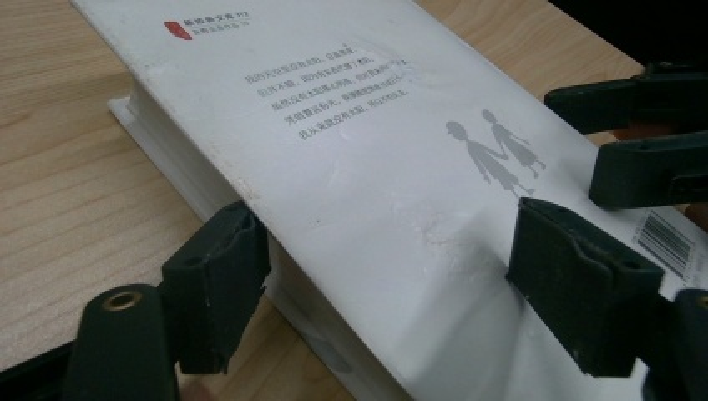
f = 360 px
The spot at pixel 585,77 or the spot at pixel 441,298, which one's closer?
The spot at pixel 441,298.
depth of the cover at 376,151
10.2 centimeters.
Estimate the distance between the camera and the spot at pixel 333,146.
9.8 centimeters.
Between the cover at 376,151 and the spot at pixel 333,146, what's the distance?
1.3 centimeters.
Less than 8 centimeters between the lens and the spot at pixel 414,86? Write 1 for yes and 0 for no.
0
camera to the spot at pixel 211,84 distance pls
9.5 centimeters.
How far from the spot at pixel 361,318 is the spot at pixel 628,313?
4.8 centimeters.
